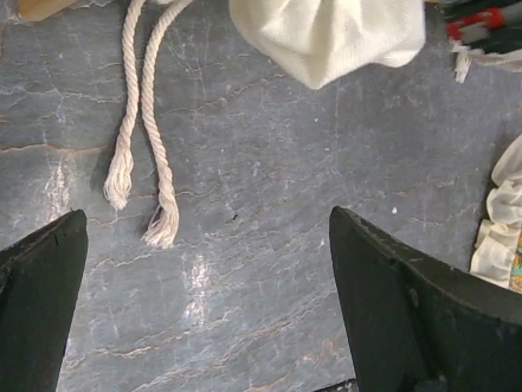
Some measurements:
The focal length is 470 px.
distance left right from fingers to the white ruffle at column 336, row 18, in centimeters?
right by 4.4 centimeters
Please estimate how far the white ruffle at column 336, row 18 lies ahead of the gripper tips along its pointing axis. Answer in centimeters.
5.4 centimeters
